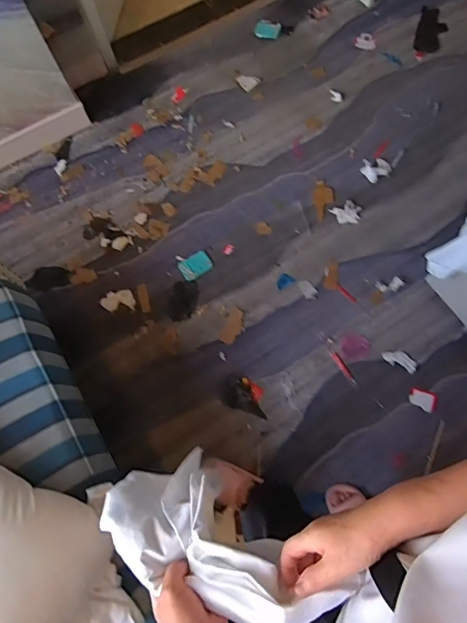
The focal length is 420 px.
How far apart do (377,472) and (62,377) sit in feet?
2.988

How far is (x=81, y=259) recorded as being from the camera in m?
1.434

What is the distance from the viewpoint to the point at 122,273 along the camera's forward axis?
1.422m

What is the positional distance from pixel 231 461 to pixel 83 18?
1591 millimetres

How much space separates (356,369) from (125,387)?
0.702 meters

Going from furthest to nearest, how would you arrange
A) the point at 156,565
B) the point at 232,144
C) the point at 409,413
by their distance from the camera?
the point at 232,144 > the point at 409,413 > the point at 156,565

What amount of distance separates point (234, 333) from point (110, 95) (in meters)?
1.101

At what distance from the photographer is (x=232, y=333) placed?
4.436 feet

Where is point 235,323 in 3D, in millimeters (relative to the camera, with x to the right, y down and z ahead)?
(7, 36, 1361)

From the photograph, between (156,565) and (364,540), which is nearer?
(364,540)

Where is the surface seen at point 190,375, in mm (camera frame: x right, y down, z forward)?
(-131, 193, 1300)

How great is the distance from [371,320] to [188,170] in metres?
0.842

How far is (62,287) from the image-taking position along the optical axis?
139.9 centimetres

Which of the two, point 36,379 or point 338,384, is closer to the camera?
point 36,379

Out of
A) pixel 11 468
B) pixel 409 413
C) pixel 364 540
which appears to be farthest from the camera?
pixel 409 413

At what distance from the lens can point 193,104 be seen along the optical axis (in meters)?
1.596

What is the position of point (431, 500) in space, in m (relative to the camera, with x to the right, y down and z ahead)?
(0.187, 0.177, 0.405)

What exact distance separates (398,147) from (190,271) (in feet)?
2.917

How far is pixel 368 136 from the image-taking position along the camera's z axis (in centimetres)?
155.3

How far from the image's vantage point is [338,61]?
163.7 centimetres

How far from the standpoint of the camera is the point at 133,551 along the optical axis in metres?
0.520

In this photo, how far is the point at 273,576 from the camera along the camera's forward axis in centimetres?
47.0

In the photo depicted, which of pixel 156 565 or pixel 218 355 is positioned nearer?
pixel 156 565
